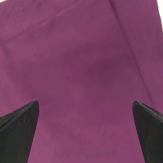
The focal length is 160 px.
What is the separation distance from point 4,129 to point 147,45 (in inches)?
6.79

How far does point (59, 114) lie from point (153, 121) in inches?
6.29

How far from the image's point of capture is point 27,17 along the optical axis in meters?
0.20

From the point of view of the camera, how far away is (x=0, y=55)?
0.22m

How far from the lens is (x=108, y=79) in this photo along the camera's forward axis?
8.32 inches

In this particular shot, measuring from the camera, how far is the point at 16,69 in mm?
226

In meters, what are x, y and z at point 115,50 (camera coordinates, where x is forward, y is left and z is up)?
(0.199, -0.042, 0.037)

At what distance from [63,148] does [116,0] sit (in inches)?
8.67

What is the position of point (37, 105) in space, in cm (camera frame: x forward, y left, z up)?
(14.8, 4.0, -2.2)

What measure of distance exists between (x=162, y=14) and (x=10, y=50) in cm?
19.2

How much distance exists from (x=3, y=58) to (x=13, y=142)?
0.515 feet

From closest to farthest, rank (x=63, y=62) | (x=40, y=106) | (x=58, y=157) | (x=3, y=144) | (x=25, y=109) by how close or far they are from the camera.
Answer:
(x=3, y=144), (x=25, y=109), (x=63, y=62), (x=40, y=106), (x=58, y=157)

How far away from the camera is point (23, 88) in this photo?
23.3 cm

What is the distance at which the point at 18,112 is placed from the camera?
0.11 metres

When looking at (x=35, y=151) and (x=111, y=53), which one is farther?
(x=35, y=151)

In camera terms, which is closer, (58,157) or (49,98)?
(49,98)

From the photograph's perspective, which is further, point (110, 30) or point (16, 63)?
point (16, 63)

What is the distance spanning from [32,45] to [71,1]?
7.2 cm

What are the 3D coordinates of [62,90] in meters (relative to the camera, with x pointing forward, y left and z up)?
(0.226, 0.026, -0.013)

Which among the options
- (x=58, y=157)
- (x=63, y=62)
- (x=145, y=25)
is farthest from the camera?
(x=58, y=157)

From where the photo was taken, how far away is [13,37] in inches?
8.40

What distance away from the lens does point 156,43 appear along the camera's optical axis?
0.19m

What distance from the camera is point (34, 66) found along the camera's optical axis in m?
0.22
